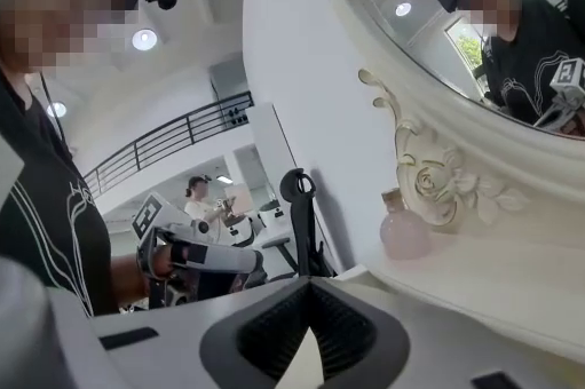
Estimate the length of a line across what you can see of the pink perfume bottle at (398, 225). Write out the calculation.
True span ≈ 6.8 cm
Opposite edges: (380, 232), (422, 218)
Span in pixels = √((422 − 380)² + (232 − 218)²) = 44 px
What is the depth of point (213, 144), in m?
3.341
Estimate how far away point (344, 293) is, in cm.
8.4
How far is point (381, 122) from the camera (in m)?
0.360
